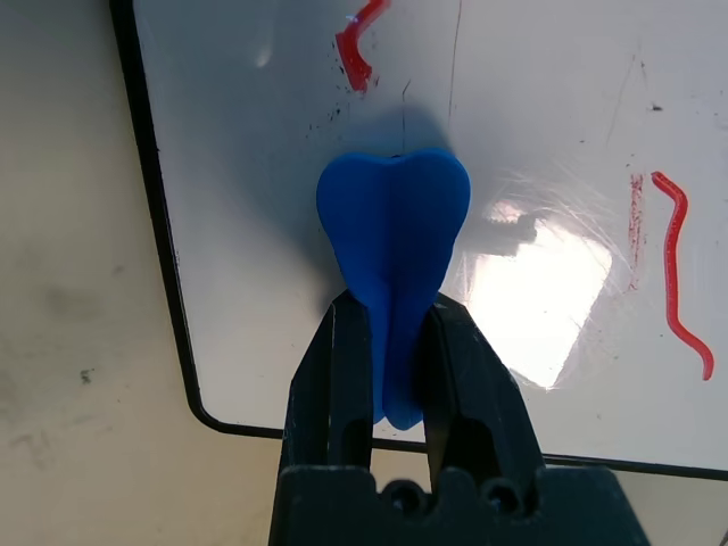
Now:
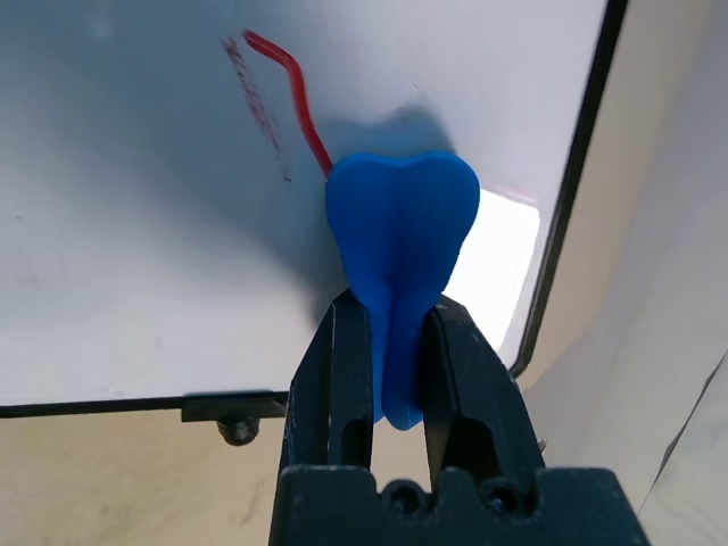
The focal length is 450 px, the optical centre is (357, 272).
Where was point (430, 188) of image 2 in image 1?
moved
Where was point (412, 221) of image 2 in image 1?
moved
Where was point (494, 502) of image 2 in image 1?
on the gripper
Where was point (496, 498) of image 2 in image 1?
on the gripper
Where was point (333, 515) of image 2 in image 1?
on the gripper
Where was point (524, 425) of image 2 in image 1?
on the gripper
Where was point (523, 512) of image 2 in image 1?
on the gripper
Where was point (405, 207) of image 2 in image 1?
moved
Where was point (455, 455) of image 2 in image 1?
on the gripper
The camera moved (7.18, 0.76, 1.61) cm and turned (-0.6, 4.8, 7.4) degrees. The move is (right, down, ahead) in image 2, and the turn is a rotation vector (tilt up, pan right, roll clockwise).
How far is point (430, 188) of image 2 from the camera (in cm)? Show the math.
Match in image 1: it moved, so can't triangulate
Depth: about 10.0 cm
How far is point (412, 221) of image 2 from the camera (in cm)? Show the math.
Match in image 1: it moved, so can't triangulate
Depth: about 10.2 cm
